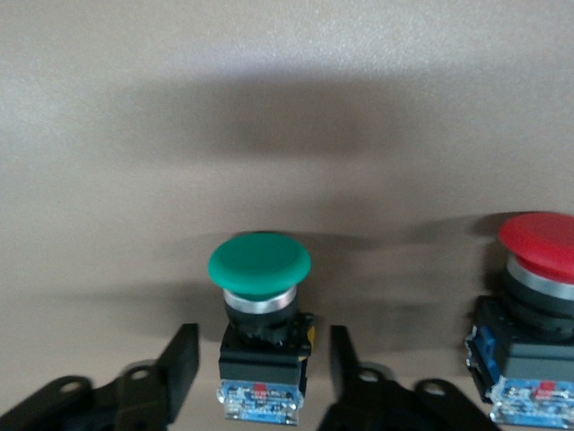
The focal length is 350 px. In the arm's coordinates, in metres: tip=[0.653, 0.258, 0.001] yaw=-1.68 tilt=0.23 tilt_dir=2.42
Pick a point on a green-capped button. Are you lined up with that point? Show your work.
Green-capped button: at (260, 264)
Going straight down, the gripper lands at: (266, 343)
Offset right in the picture ≈ 0.003 m
Offset up in the picture ≈ 0.051 m
Picture right, in the arm's axes = (cos(yaw), sin(yaw)) = (cos(-1.68), sin(-1.68)) = (-0.109, -0.994)
Picture up, in the arm's axes = (-sin(yaw), cos(yaw)) = (0.994, -0.109)
Move = offset right × picture right + offset up × picture up = 0.003 × (-0.109, -0.994) + 0.051 × (0.994, -0.109) = (0.050, -0.009) m
New position = tip + move = (0.653, 0.258) + (0.050, -0.009) = (0.703, 0.249) m
Distance to move = √(0.050² + (-0.009)²) = 0.051 m
Lined up (within 0.02 m)? 0.051 ≥ 0.02, so no
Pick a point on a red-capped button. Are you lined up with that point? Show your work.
Red-capped button: at (539, 238)
Going straight down, the gripper lands at: (266, 343)
Offset right in the picture ≈ 0.099 m
Offset up in the picture ≈ 0.063 m
Picture right, in the arm's axes = (cos(yaw), sin(yaw)) = (cos(-1.68), sin(-1.68)) = (-0.109, -0.994)
Picture up, in the arm's axes = (-sin(yaw), cos(yaw)) = (0.994, -0.109)
Move = offset right × picture right + offset up × picture up = 0.099 × (-0.109, -0.994) + 0.063 × (0.994, -0.109) = (0.052, -0.105) m
New position = tip + move = (0.653, 0.258) + (0.052, -0.105) = (0.705, 0.153) m
Distance to move = √(0.052² + (-0.105)²) = 0.117 m
Lined up (within 0.02 m)? 0.117 ≥ 0.02, so no
